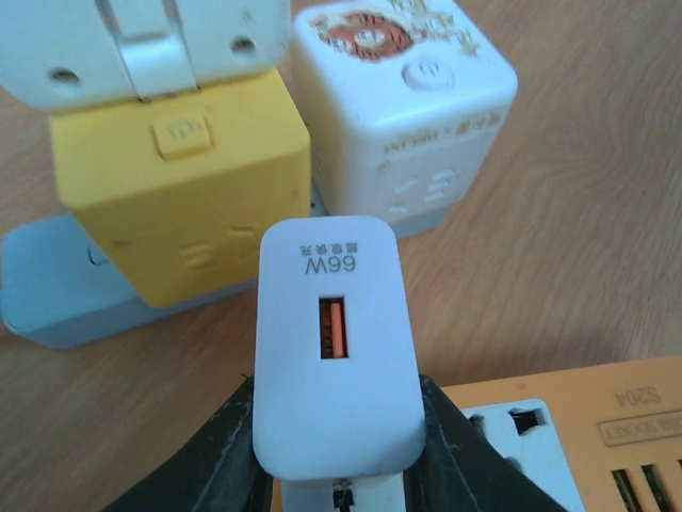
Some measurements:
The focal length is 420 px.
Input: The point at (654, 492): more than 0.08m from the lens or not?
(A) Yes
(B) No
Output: (A)
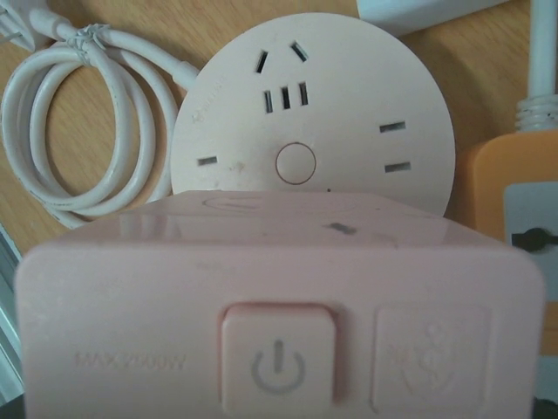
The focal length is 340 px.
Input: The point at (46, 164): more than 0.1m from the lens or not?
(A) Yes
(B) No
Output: (A)
